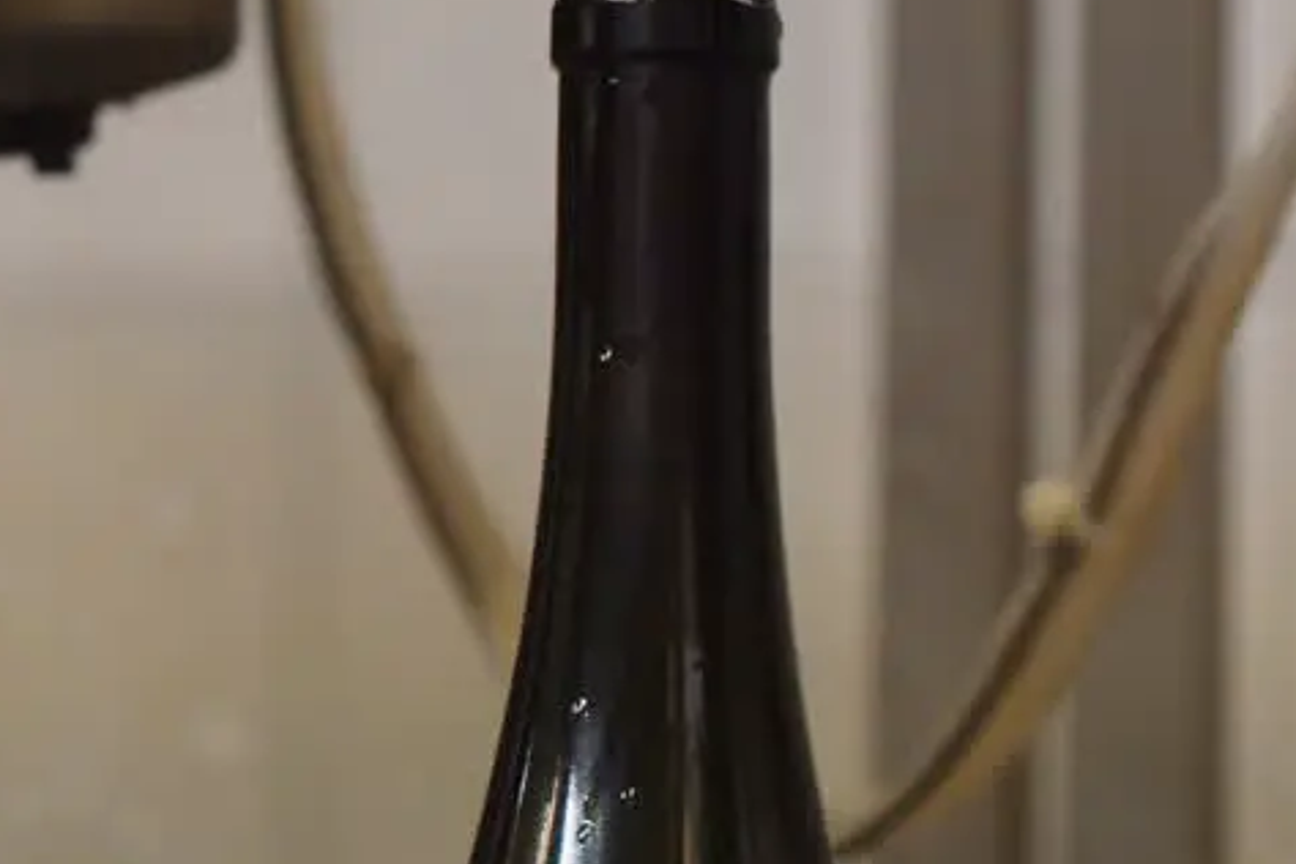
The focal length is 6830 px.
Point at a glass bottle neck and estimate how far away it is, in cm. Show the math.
Pixel: (665, 277)
Edge pixels: (657, 61), (693, 553)
Span in pixels = √((693 - 657)² + (553 - 61)²) = 493 px
True span ≈ 6.1 cm
Depth = focal length · true span / span in pixels = 6830 · 6.1 / 493 = 84.5 cm
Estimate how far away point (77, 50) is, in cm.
107.2
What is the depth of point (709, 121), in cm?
82.5
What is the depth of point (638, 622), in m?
0.870
